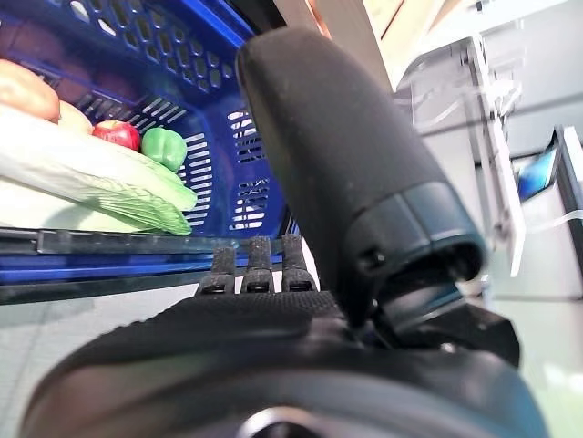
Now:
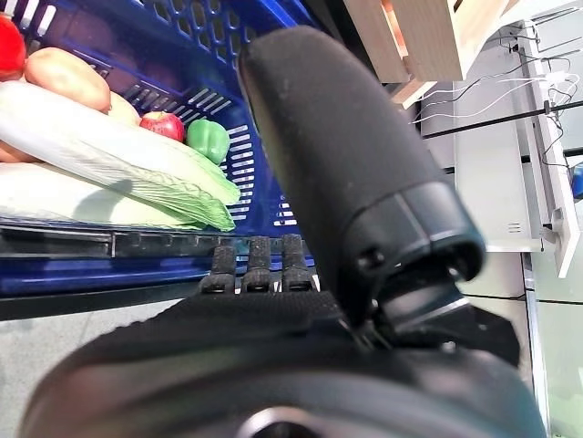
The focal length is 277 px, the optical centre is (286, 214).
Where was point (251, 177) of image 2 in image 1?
[209, 183]
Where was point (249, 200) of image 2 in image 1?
[206, 206]
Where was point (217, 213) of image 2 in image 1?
[171, 218]
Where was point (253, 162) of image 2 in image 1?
[211, 169]
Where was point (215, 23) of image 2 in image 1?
[162, 36]
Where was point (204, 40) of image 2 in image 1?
[152, 52]
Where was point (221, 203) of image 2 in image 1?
[175, 208]
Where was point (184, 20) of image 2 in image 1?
[130, 34]
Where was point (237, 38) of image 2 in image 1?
[185, 51]
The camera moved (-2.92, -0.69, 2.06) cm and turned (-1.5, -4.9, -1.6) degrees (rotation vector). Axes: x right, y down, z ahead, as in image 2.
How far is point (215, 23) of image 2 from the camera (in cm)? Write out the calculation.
In image 1: (162, 36)
Lens distortion: small
With the camera's turn undone = (162, 36) rotated by (1.5, 4.9, 1.6) degrees = (193, 29)
Disparity in x = 193 - 215 = -22 px
Pixels from centre = 193 - 286 = -93 px
Depth = (focal length · move right - pixels from centre · move ahead) / disparity = (277 · (-2.92) - (-93) · 2.06) / (-22) = (-808.84 - (-191.58)) / (-22) = -617.26 / (-22) = 28.1 cm
